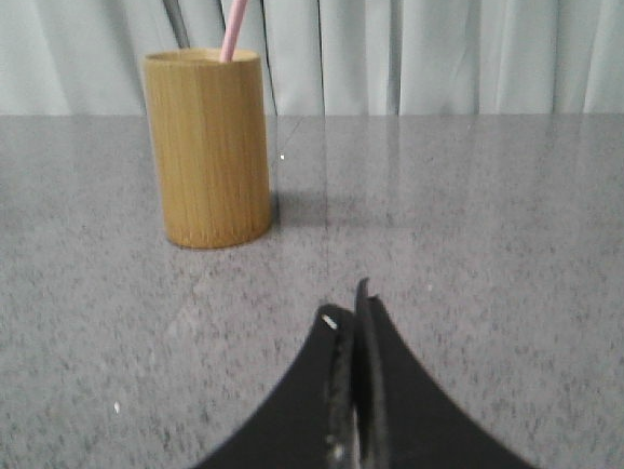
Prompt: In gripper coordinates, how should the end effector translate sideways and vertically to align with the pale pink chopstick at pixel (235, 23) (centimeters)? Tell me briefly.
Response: Shift 7.1 centimeters to the left and 5.6 centimeters up.

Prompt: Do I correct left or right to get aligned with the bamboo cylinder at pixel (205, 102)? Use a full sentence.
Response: To center on the bamboo cylinder at pixel (205, 102), the arm must translate left.

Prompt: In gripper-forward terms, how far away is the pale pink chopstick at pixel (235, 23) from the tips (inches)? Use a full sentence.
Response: The approach depth from the fingertips to the pale pink chopstick at pixel (235, 23) is about 9.9 inches.

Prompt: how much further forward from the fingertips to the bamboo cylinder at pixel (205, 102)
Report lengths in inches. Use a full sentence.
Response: The approach-axis offset between the TCP and the bamboo cylinder at pixel (205, 102) is 9.7 inches.

